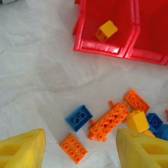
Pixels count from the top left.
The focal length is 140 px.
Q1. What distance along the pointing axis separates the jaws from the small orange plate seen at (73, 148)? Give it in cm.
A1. roughly 11.3 centimetres

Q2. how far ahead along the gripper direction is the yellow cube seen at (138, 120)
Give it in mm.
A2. roughly 164 millimetres

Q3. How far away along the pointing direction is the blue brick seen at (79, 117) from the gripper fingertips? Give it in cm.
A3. roughly 15.2 centimetres

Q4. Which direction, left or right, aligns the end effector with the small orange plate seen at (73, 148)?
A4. left

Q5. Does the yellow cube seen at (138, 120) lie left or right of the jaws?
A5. right

